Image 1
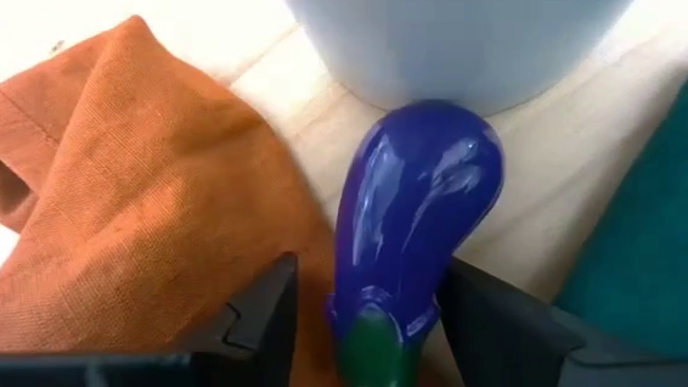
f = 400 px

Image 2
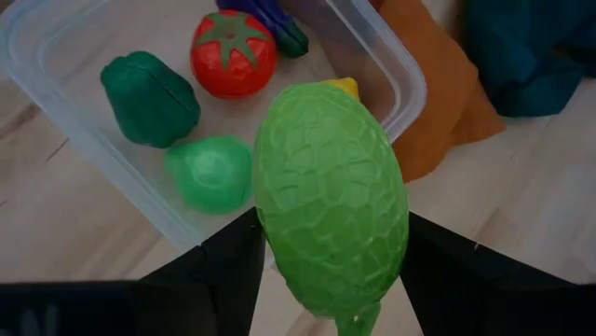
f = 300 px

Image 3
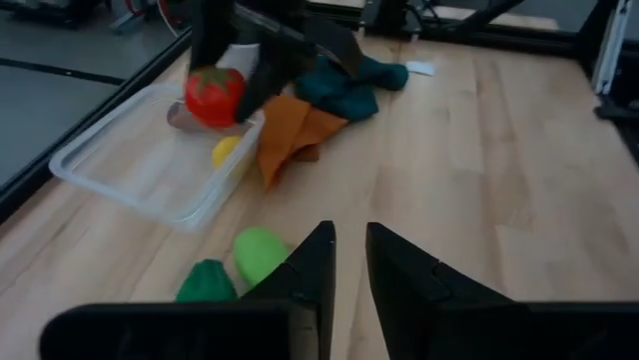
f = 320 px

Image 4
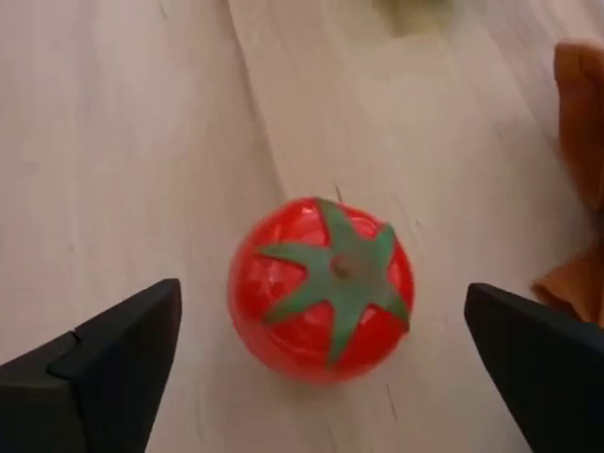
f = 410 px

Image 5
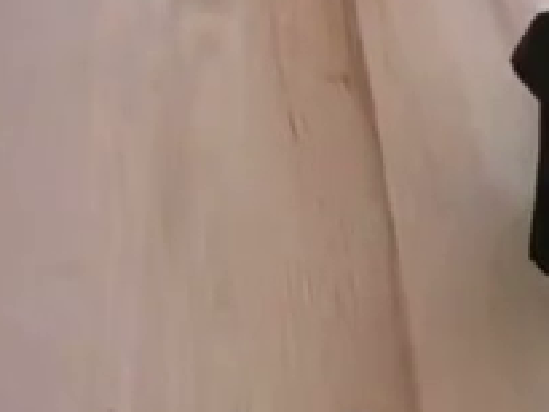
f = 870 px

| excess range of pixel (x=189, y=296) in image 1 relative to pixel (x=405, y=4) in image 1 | 1.0 inches |
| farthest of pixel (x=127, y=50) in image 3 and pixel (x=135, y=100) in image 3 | pixel (x=127, y=50) in image 3 |
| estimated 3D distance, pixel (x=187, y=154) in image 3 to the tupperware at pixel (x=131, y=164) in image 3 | 2.7 inches |
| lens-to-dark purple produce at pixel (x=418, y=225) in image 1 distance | 3.3 inches |
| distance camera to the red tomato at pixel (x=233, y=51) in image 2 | 6.9 inches |
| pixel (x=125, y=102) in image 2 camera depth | 6.2 inches |
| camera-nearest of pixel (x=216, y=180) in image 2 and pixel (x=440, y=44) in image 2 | pixel (x=216, y=180) in image 2 |
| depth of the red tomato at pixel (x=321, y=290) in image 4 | 4.1 inches |
